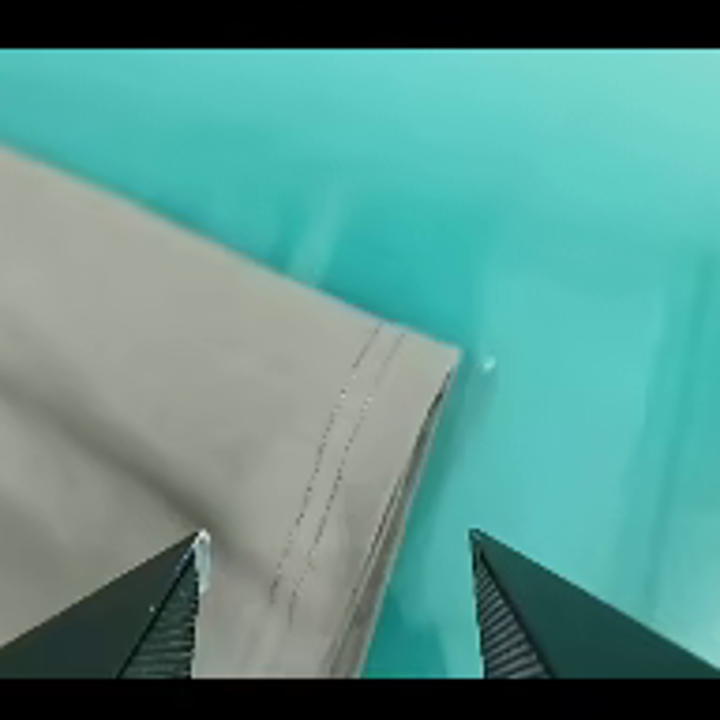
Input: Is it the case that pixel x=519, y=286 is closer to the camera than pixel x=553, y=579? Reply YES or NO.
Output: NO
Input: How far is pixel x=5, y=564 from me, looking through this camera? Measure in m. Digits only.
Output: 0.239
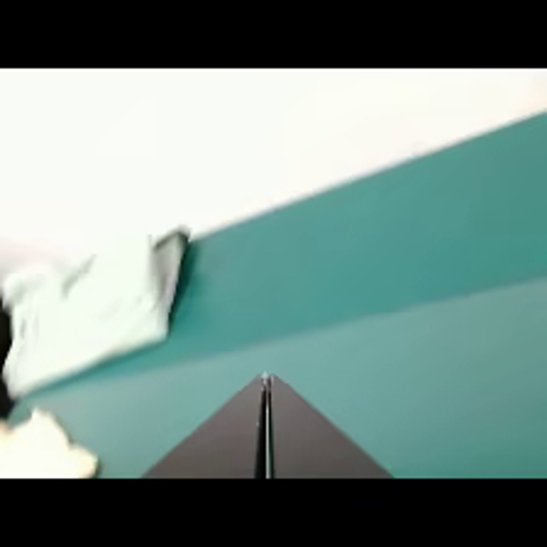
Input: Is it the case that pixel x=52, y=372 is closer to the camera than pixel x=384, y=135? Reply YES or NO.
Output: NO
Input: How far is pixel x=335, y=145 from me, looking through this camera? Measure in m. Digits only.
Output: 0.865
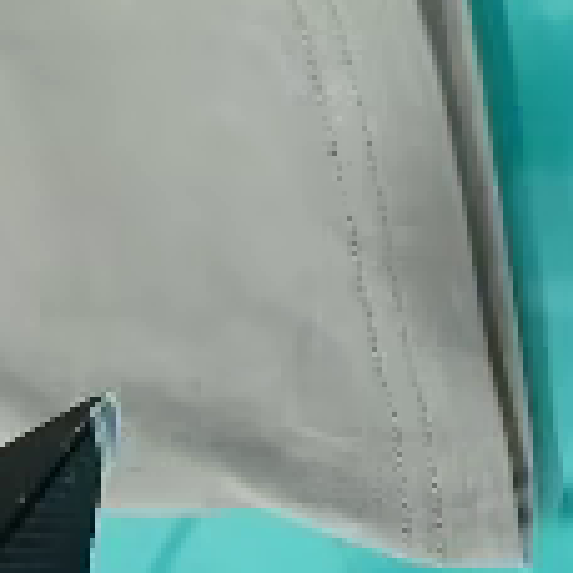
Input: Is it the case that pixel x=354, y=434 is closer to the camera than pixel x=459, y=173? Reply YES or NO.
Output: NO
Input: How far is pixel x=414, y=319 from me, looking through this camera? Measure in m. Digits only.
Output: 0.215
